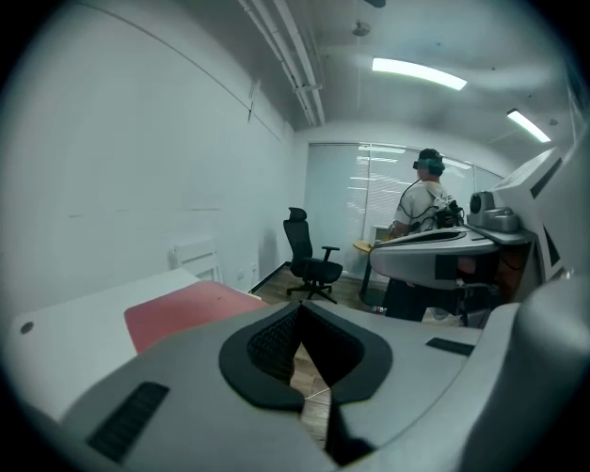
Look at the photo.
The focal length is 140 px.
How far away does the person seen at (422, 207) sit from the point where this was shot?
74.2cm
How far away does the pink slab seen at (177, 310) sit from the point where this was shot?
36.0cm
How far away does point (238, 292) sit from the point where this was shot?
56.1cm
